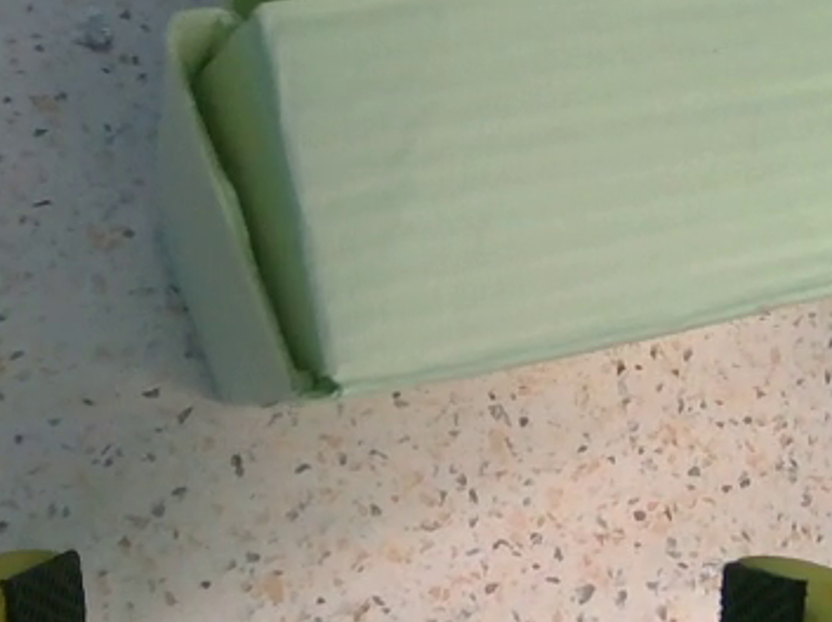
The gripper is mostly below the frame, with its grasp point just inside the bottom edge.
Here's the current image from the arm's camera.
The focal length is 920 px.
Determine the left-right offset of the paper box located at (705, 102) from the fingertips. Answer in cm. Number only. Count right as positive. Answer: 3.3
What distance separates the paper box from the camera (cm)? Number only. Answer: 9.9
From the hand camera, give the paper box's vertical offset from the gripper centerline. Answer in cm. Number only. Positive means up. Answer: 4.3
